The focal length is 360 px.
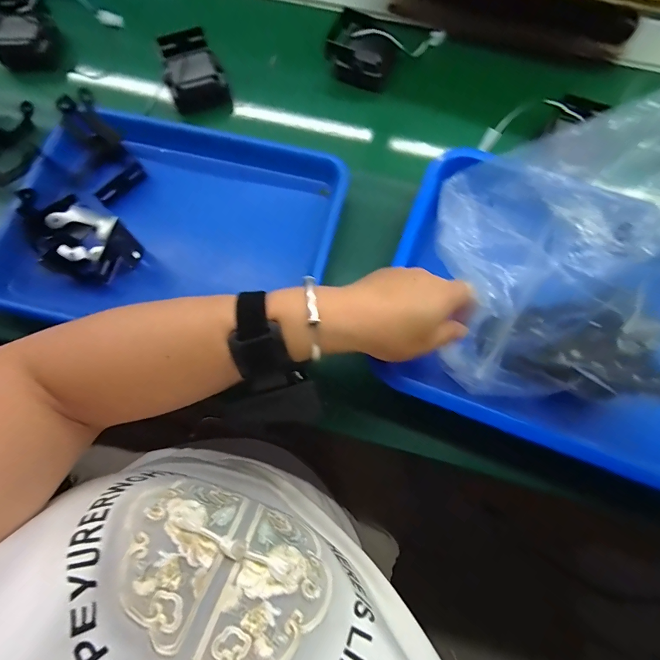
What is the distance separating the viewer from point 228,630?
0.644 ft

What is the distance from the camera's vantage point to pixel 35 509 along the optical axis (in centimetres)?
20.5

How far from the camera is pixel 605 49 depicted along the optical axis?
47.3cm

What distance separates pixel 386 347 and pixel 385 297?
3.5 cm

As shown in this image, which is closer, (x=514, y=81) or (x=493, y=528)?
(x=514, y=81)

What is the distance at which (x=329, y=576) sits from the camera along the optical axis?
0.237 meters

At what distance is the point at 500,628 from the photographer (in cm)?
71.4

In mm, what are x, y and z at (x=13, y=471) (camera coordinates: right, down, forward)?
(-170, 76, 194)

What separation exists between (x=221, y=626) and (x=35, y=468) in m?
0.138

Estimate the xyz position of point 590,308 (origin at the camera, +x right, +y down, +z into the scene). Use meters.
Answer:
(0.242, -0.020, 0.335)

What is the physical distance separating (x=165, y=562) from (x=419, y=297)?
220mm

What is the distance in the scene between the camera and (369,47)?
1.461 feet

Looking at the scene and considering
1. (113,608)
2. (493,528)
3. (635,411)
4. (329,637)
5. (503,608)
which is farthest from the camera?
(493,528)

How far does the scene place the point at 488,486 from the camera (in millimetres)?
847

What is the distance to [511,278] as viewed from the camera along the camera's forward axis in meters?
0.324

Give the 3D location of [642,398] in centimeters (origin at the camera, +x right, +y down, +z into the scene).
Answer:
(33.8, 7.4, 39.0)

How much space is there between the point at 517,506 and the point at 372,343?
781mm

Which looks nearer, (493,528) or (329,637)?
(329,637)

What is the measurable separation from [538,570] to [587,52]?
0.904 metres

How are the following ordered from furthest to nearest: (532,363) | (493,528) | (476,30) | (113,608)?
1. (493,528)
2. (476,30)
3. (532,363)
4. (113,608)

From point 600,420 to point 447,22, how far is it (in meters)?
0.575

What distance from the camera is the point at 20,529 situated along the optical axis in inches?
7.54

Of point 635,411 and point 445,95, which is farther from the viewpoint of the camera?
point 445,95
